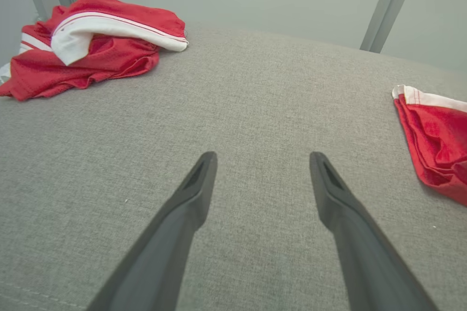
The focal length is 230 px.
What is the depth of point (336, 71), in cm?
32.2
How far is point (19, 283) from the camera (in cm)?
13.3
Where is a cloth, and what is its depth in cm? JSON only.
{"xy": [98, 40], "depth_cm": 24.3}
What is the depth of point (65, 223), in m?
0.153
